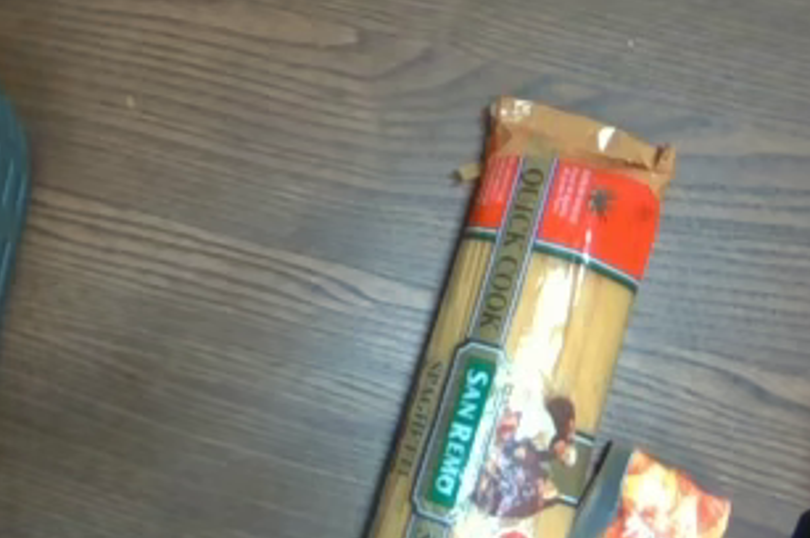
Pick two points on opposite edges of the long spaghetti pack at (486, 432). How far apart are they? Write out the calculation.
Physical size: about 8.5 cm
Edges: (408, 409), (592, 465)
Size in pixels = sqrt((592 - 408)^2 + (465 - 409)^2) = 192 px
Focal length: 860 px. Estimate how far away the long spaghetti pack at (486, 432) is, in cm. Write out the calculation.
Depth = focal length * physical size / size in pixels = 860 * 8.5 / 192 = 38.1 cm
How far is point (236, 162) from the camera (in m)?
0.430
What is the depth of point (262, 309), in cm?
41.8
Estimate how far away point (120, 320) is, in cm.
41.6
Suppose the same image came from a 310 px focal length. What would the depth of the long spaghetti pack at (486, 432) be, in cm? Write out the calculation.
Depth = focal length * physical size / size in pixels = 310 * 8.5 / 192 = 13.7 cm
